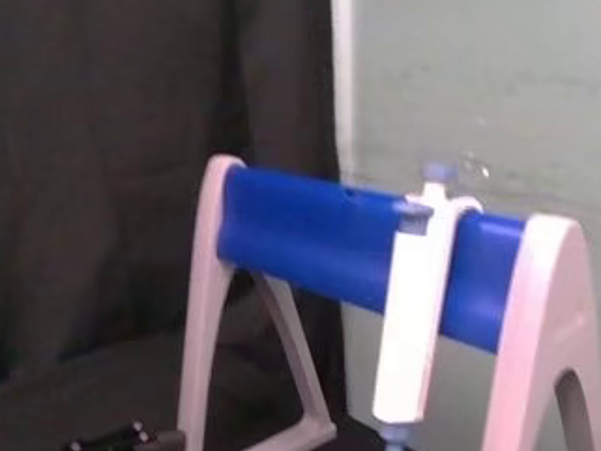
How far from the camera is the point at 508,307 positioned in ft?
1.182

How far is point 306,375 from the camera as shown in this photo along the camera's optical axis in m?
0.657

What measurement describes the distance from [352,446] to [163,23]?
20.11 inches

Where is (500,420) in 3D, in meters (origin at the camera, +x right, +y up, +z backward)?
(0.101, -0.098, -0.360)

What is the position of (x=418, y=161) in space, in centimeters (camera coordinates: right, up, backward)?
(15.5, 8.2, -97.3)

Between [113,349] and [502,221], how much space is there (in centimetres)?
64.9

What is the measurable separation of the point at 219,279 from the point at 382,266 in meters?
0.175

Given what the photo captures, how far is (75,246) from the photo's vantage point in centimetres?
86.4

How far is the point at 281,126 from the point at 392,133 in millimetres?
147

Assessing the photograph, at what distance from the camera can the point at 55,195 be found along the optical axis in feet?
2.747

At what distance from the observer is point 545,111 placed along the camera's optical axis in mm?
808

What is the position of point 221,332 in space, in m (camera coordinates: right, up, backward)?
(-0.108, -0.149, -1.021)

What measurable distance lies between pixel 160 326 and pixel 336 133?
0.356m

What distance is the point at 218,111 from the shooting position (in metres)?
0.925

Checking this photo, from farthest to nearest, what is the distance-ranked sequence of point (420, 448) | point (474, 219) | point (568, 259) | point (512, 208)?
point (420, 448), point (512, 208), point (474, 219), point (568, 259)

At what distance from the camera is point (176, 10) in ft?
2.842

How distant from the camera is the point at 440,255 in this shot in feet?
1.249

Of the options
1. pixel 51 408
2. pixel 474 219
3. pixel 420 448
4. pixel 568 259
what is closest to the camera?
pixel 568 259

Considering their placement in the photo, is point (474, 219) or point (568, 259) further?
point (474, 219)

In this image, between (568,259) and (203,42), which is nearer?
(568,259)

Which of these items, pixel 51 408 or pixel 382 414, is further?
pixel 51 408

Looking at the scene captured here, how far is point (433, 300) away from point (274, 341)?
708 millimetres

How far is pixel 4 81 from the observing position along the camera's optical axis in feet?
2.562
